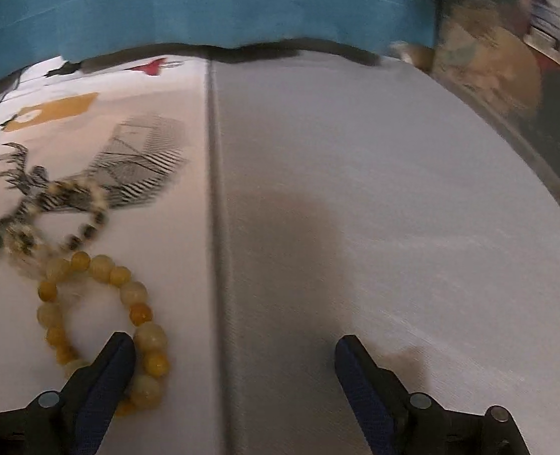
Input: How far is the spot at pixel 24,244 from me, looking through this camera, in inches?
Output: roughly 5.2 in
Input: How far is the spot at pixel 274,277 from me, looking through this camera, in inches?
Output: roughly 5.6 in
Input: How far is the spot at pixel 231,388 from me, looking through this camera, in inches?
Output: roughly 4.2 in
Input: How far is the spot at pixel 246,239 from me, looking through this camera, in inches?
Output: roughly 6.2 in
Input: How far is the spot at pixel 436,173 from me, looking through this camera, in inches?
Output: roughly 8.9 in
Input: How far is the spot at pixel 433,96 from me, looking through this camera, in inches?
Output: roughly 14.1 in
